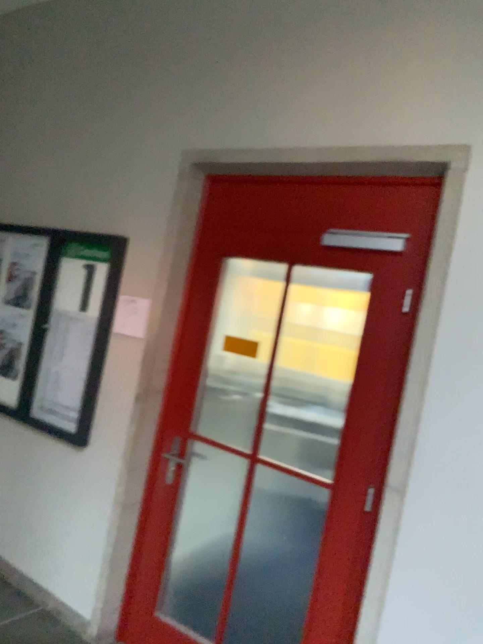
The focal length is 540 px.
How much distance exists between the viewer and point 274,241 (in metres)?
2.47

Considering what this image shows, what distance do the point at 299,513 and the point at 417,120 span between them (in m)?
1.63

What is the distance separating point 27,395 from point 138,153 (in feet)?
5.03

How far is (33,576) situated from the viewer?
2971mm

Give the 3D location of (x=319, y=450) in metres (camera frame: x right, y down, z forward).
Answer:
(0.32, 0.55, 2.20)

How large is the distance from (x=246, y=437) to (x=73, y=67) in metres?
2.48

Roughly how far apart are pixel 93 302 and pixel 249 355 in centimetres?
96

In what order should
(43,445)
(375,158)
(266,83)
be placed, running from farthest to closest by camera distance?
(43,445), (266,83), (375,158)

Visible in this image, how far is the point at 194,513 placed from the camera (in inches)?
101

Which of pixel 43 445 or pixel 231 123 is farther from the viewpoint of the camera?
pixel 43 445

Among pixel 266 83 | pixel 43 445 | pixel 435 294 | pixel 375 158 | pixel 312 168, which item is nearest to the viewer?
pixel 435 294

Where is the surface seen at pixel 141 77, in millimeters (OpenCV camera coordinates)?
(-547, -1301, 2967)

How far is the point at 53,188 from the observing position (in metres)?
3.31

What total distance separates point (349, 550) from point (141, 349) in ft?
4.39

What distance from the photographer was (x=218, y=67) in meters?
2.67

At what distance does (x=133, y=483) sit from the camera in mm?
2658

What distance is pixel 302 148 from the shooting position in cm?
234

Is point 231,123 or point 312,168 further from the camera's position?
point 231,123

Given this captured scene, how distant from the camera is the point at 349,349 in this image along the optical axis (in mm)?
2180

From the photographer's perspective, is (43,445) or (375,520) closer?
(375,520)

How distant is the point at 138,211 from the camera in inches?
113

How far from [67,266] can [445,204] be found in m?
2.08

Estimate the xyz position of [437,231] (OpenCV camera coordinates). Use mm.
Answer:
(727, -308, 1994)
